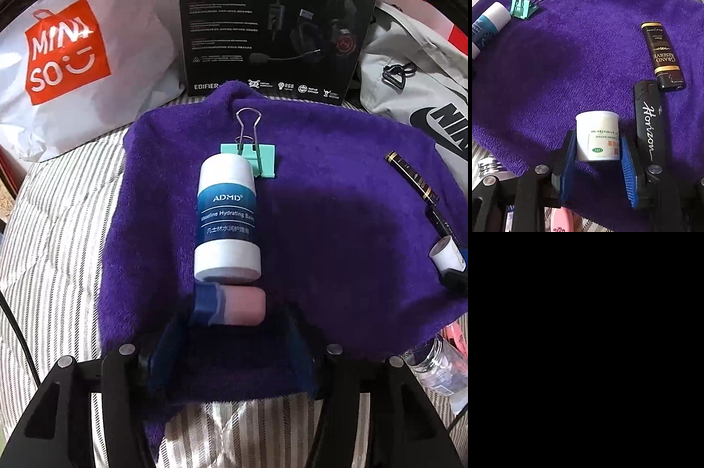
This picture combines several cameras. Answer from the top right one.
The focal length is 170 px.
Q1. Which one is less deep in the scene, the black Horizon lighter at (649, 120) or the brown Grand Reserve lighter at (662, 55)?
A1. The black Horizon lighter, by the look of it.

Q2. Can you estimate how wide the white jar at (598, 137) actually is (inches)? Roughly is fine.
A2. I'd estimate 1 in.

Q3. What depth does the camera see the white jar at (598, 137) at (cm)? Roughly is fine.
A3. 10 cm from the camera.

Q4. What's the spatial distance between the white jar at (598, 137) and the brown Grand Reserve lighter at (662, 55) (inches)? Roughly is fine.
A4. Straight line: 4 in.

